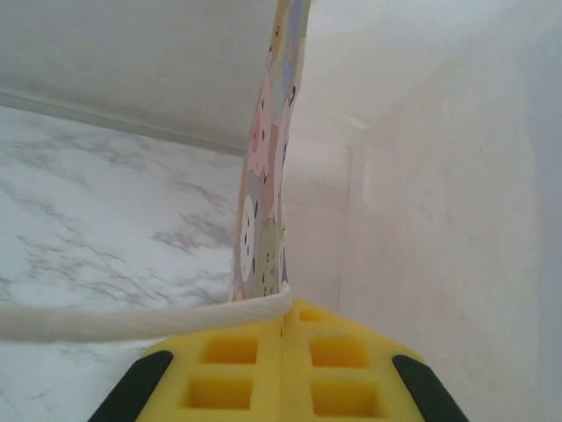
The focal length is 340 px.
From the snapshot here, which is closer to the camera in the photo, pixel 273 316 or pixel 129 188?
pixel 273 316

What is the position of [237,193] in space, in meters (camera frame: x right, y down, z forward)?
(-0.071, -0.026, 0.581)

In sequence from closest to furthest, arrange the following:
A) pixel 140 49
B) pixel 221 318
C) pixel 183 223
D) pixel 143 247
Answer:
pixel 221 318 → pixel 140 49 → pixel 143 247 → pixel 183 223

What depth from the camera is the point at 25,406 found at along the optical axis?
1.152 ft

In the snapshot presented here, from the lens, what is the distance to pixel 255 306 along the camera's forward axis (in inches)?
3.11

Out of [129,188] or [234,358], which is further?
[129,188]

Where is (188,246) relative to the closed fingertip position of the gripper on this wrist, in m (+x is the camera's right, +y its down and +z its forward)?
(-0.135, 0.025, 0.408)

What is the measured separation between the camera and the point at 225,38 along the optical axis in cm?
42.0

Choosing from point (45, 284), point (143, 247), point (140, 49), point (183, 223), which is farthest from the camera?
point (183, 223)

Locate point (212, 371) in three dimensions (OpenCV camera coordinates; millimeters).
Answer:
(-12, 29, 60)

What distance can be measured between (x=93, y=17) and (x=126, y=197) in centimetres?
22.6

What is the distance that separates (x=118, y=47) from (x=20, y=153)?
7.53 inches

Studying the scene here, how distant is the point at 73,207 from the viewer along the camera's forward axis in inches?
17.76

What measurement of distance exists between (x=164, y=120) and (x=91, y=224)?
20.2cm

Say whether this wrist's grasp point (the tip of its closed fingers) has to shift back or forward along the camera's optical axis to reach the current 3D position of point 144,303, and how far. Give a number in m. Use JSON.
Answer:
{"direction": "forward", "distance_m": 0.349}

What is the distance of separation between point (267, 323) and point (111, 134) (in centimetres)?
52.9

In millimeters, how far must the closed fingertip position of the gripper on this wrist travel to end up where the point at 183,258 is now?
422

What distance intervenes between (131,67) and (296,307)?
0.471m

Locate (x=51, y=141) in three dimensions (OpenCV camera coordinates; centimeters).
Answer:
(-31.7, -9.5, 47.3)

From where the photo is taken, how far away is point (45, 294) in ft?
1.304

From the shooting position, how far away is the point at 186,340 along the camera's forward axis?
6.8cm

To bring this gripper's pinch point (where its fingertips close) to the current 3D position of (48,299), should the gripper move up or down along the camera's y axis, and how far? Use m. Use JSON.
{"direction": "down", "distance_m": 0.075}

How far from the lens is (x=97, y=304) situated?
41.8 centimetres

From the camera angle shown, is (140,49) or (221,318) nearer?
(221,318)

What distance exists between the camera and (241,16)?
395 millimetres

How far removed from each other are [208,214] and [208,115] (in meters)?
0.159

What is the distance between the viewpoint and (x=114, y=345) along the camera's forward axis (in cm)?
41.0
